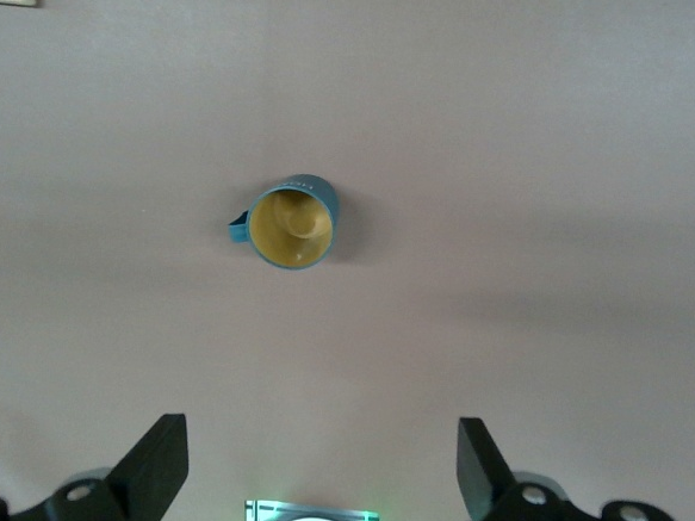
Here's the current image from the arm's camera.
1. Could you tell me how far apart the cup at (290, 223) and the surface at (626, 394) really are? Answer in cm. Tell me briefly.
About 47.3 cm.
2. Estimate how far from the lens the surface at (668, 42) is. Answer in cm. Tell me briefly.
Close to 44.2 cm.
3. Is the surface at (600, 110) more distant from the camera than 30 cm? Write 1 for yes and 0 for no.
1
